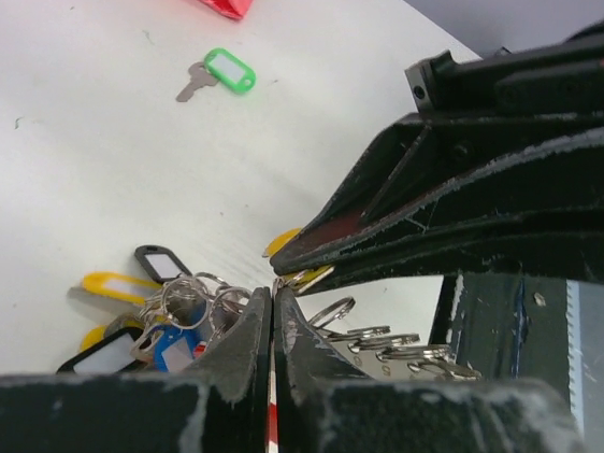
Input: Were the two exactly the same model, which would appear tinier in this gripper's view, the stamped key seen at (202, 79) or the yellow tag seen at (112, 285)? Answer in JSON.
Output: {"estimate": "the stamped key"}
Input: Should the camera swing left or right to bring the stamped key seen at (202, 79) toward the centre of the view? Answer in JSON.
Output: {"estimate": "left"}
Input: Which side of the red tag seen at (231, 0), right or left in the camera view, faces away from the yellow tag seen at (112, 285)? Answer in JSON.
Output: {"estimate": "right"}
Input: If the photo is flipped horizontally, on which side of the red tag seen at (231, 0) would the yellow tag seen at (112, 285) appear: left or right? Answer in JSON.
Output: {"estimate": "right"}
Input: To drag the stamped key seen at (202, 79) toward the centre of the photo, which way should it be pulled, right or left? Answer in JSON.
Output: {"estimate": "right"}
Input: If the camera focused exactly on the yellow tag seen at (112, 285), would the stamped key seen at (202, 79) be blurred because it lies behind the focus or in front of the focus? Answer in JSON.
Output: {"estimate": "behind the focus"}
